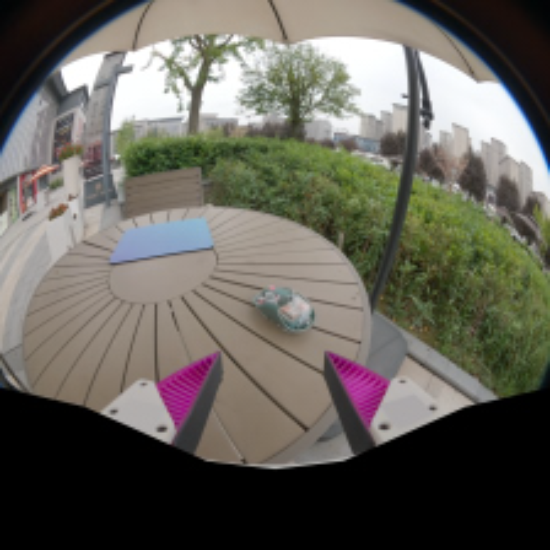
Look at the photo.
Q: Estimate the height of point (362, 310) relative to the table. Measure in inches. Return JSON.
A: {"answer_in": 0.0}
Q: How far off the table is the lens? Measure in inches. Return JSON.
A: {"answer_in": 8.9}
